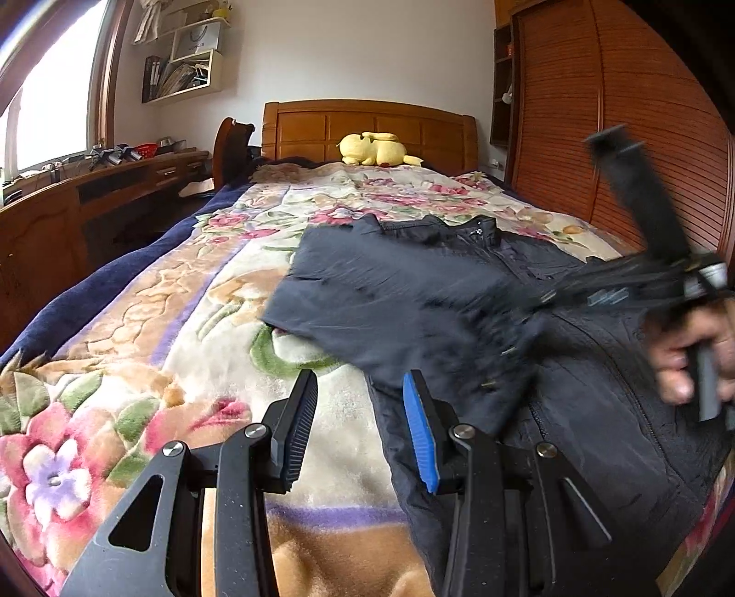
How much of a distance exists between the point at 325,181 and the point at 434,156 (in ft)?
2.812

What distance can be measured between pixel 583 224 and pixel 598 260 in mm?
314

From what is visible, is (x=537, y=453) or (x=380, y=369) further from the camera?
(x=380, y=369)

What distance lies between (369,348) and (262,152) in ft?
5.724

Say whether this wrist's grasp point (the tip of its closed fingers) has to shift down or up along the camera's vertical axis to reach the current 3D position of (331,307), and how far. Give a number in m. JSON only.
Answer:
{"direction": "up", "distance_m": 0.035}

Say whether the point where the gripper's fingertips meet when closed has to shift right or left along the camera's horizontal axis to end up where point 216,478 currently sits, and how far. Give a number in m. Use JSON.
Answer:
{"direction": "left", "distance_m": 0.039}

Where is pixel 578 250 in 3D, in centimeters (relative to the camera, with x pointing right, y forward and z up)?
(58.0, 58.0, 15.2)

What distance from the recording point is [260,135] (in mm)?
1504

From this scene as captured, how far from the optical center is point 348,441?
6.76 inches

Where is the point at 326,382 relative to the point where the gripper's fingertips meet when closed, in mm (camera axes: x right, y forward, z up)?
(-26, 87, -24)

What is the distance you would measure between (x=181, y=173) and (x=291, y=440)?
174.5 cm

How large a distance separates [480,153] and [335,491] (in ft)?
7.063

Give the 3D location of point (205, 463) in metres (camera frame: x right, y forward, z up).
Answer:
(-0.044, 0.063, -0.044)

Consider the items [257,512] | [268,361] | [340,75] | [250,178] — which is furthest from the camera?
[340,75]

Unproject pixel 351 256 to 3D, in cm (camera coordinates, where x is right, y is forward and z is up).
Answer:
(-1.0, 29.0, 5.4)

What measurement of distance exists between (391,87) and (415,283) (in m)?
1.856

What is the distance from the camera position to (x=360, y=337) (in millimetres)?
223

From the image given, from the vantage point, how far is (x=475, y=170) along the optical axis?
1630 mm

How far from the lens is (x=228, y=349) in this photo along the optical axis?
243mm

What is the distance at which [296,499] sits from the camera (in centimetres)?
12.8

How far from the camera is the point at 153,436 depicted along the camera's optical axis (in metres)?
0.143

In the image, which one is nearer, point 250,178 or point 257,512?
point 257,512

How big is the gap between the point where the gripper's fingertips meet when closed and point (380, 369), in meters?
0.074

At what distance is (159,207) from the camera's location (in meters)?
1.133

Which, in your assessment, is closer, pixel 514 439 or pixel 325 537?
pixel 325 537

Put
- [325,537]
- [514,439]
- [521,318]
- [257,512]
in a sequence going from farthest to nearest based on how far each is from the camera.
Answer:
[521,318], [514,439], [325,537], [257,512]

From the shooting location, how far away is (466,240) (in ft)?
1.645
